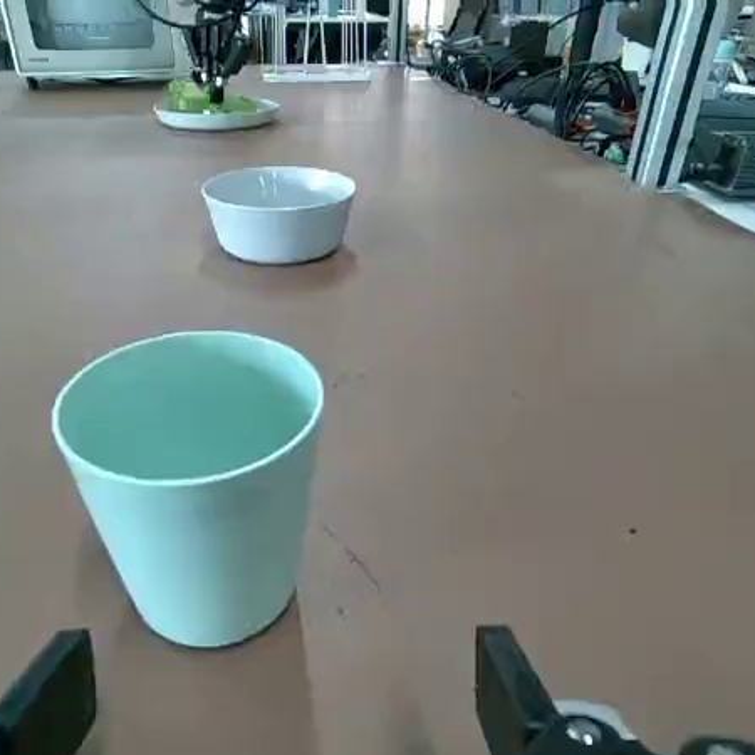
Operator check: the cup at pixel (183, 432) left or right of TCP?
Answer: Looks like left.
What about the bowl at pixel (277, 217), within 66 cm of the jaw tips?
Answer: Yes.
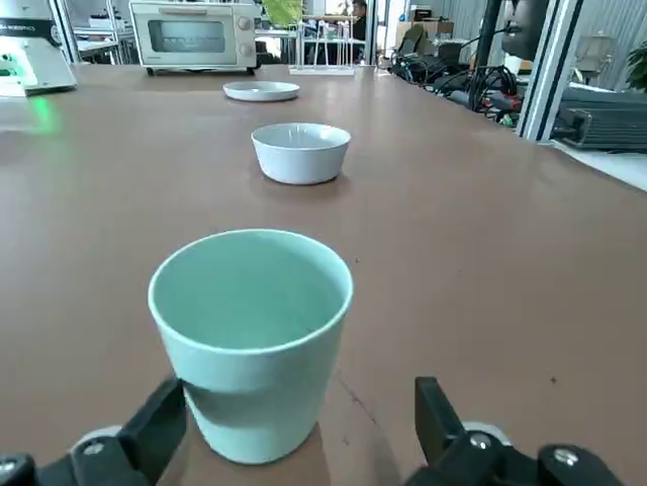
Operator check: the bowl at pixel (299, 154) left or right of TCP?
Answer: Looks like left.
What about the cup at pixel (248, 304), within 10 cm of the jaw tips?
Answer: Yes.
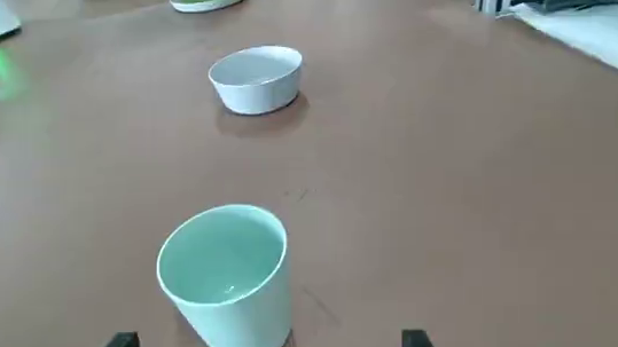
Operator check: the cup at pixel (223, 262) left or right of TCP?
Answer: Looks like left.
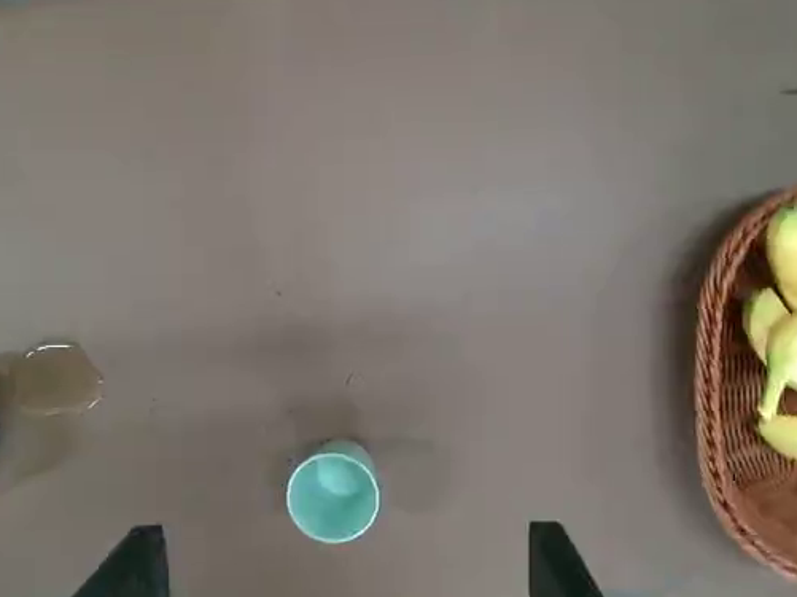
Operator check: the green cup left or right of TCP?
Answer: Looks like left.
